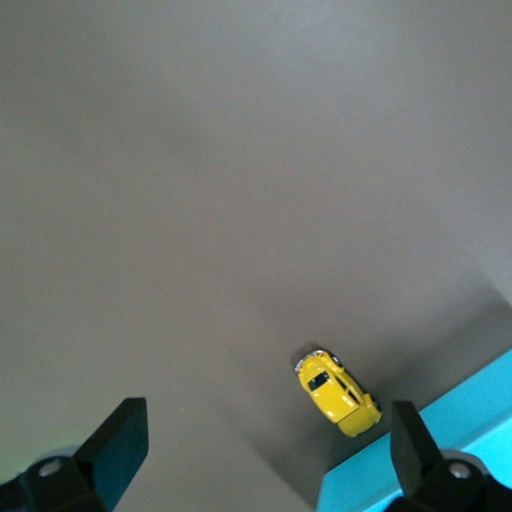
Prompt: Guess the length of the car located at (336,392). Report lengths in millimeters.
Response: about 108mm

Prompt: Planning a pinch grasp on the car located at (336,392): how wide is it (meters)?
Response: about 0.051m

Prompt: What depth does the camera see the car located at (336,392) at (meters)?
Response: about 0.431m

